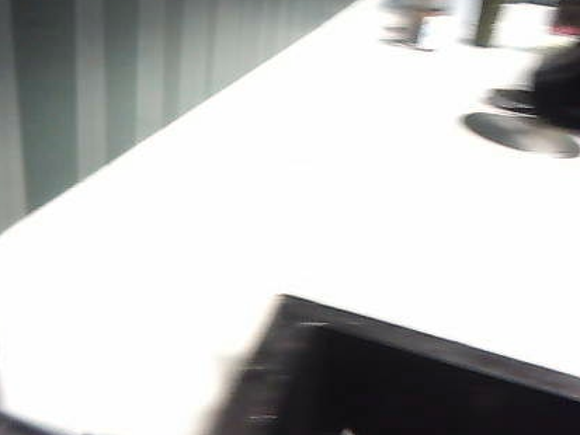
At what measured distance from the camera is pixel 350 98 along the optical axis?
85.8cm

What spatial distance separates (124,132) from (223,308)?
0.130 meters

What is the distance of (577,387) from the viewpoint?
1.202ft

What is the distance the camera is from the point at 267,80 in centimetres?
72.6

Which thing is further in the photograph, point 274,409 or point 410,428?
point 410,428

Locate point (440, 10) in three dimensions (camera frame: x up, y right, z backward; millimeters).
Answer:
(384, 278, -1182)

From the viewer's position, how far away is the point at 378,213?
0.547 m

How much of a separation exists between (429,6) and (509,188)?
65.6 centimetres

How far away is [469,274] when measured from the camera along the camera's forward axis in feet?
1.560

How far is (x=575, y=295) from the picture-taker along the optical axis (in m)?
0.472

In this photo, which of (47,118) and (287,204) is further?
(287,204)

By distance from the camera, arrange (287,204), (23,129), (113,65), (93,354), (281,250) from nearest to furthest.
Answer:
(23,129), (93,354), (113,65), (281,250), (287,204)

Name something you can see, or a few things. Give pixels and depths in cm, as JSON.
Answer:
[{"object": "round disc", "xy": [520, 134], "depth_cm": 82.1}]

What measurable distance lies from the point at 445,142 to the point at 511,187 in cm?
12.7

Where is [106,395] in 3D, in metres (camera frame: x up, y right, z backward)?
(-0.088, -0.091, -0.318)

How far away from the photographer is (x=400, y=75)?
3.379 feet

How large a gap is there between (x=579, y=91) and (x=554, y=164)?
62.1 cm

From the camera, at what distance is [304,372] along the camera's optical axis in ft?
1.197
